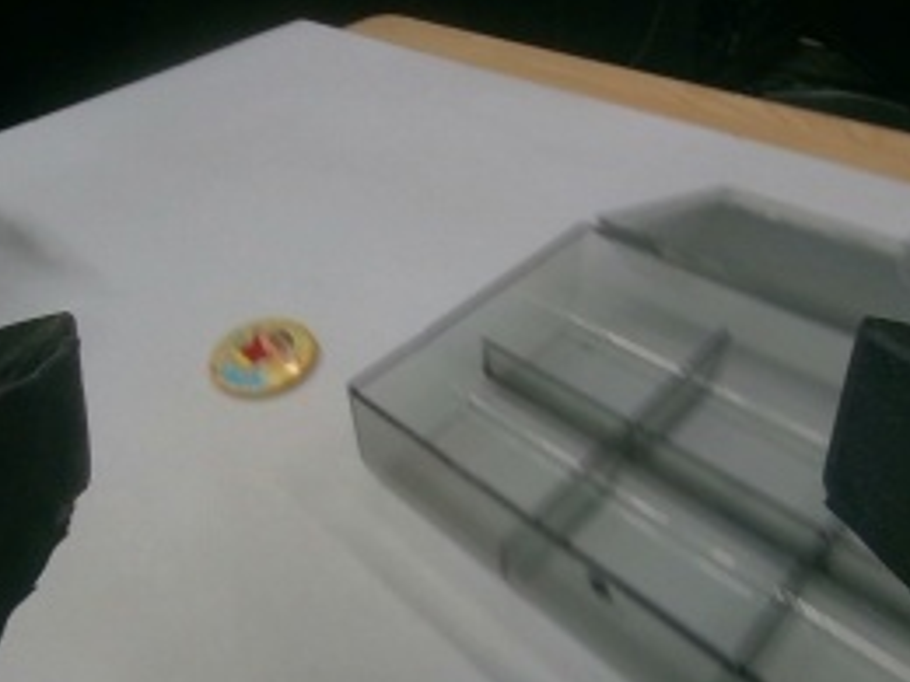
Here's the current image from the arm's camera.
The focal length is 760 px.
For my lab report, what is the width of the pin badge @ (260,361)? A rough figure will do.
It measures about 4 cm.
